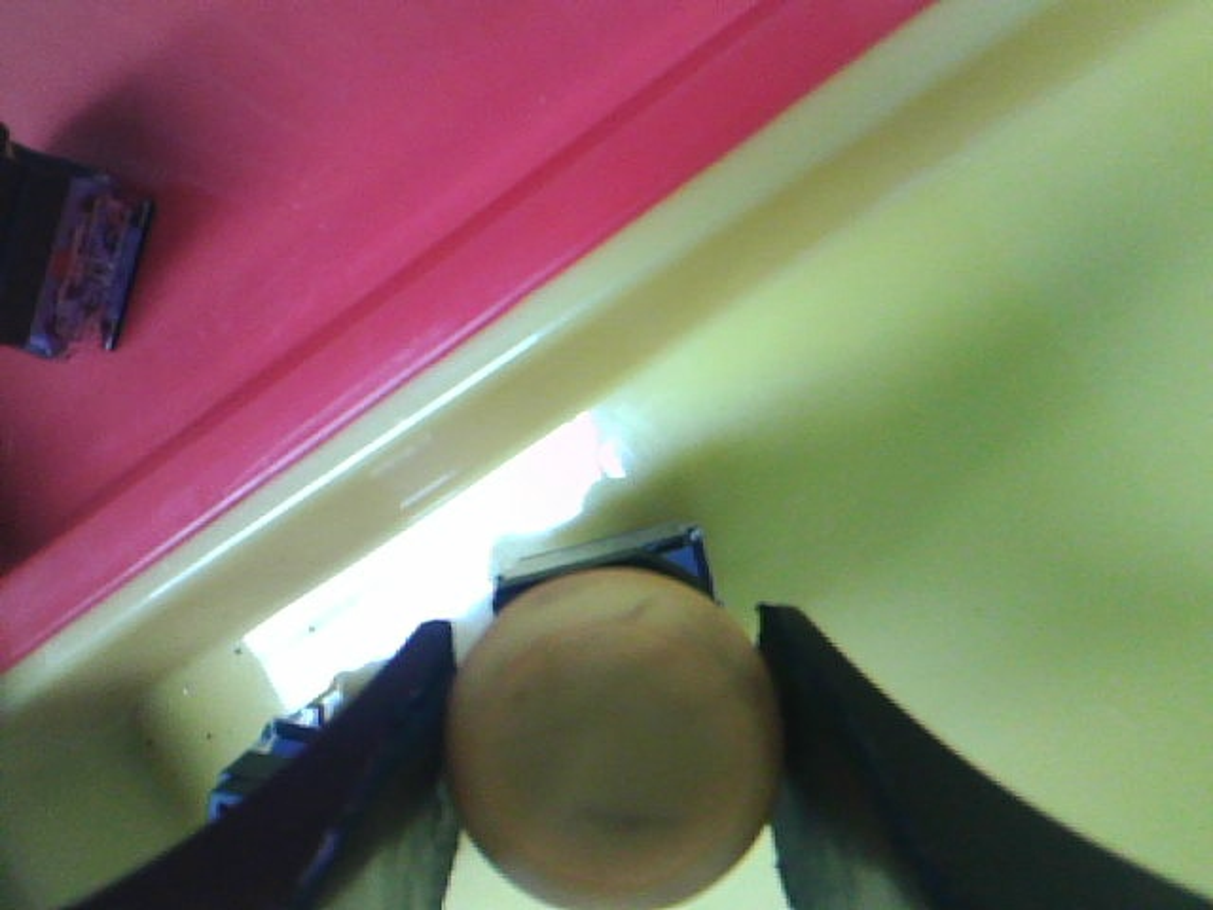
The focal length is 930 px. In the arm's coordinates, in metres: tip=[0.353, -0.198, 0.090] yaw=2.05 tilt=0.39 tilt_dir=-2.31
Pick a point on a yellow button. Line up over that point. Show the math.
Yellow button: at (618, 751)
Spot straight below the gripper: (624, 689)
Error right in the picture ≈ 0.002 m
Error up in the picture ≈ 0.000 m
Picture right, in the arm's axes = (cos(yaw), sin(yaw)) = (cos(2.05), sin(2.05)) = (-0.461, 0.887)
Picture up, in the arm's axes = (-sin(yaw), cos(yaw)) = (-0.887, -0.461)
Move = error right * picture right + error up * picture up = 0.002 * (-0.461, 0.887) + 0.000 * (-0.887, -0.461) = (-0.001, 0.002) m
Goal = tip + move = (0.353, -0.198) + (-0.001, 0.002) = (0.352, -0.196) m
Distance to move = sqrt((-0.001)^2 + 0.002^2) = 0.002 m
Lined up before the move (within 0.02 m)? 0.002 < 0.02, so yes
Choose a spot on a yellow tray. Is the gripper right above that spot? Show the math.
Yellow tray: at (986, 378)
Spot straight below the gripper: (624, 689)
Error right in the picture ≈ 0.061 m
Error up in the picture ≈ 0.042 m
Picture right, in the arm's axes = (cos(yaw), sin(yaw)) = (cos(2.05), sin(2.05)) = (-0.461, 0.887)
Picture up, in the arm's axes = (-sin(yaw), cos(yaw)) = (-0.887, -0.461)
Move = error right * picture right + error up * picture up = 0.061 * (-0.461, 0.887) + 0.042 * (-0.887, -0.461) = (-0.065, 0.035) m
Goal = tip + move = (0.353, -0.198) + (-0.065, 0.035) = (0.288, -0.163) m
Distance to move = sqrt((-0.065)^2 + 0.035^2) = 0.074 m
Lined up (within 0.02 m)? 0.074 >= 0.02, so no
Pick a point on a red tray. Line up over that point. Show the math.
Red tray: at (378, 190)
Spot straight below the gripper: (624, 689)
Error right in the picture ≈ -0.057 m
Error up in the picture ≈ 0.083 m
Picture right, in the arm's axes = (cos(yaw), sin(yaw)) = (cos(2.05), sin(2.05)) = (-0.461, 0.887)
Picture up, in the arm's axes = (-sin(yaw), cos(yaw)) = (-0.887, -0.461)
Move = error right * picture right + error up * picture up = -0.057 * (-0.461, 0.887) + 0.083 * (-0.887, -0.461) = (-0.047, -0.089) m
Goal = tip + move = (0.353, -0.198) + (-0.047, -0.089) = (0.306, -0.287) m
Distance to move = sqrt((-0.047)^2 + (-0.089)^2) = 0.101 m
Lined up before the move (within 0.02 m)? 0.101 >= 0.02, so no
